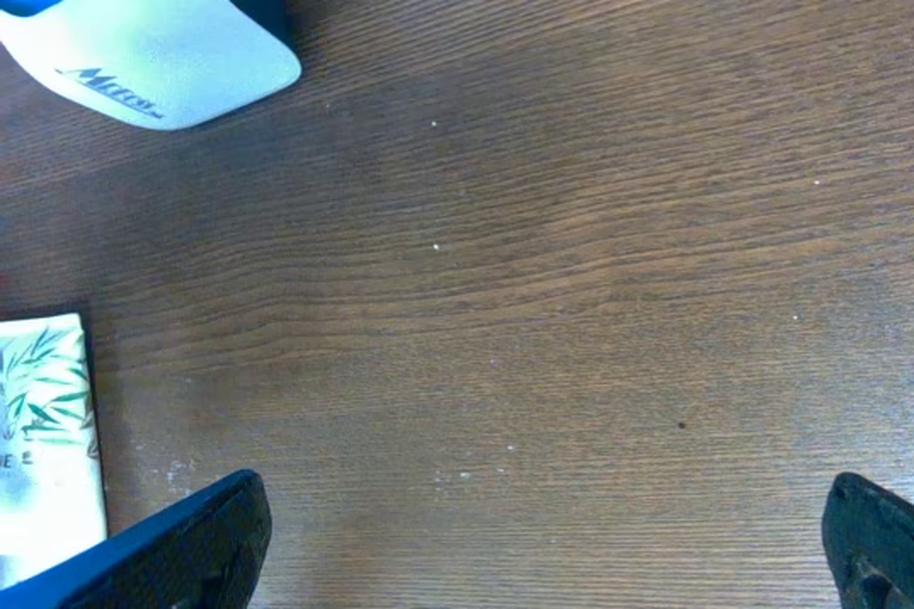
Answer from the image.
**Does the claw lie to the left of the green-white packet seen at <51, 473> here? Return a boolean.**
False

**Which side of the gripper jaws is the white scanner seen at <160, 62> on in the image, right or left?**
left

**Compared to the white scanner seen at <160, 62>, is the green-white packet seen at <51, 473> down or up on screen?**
down

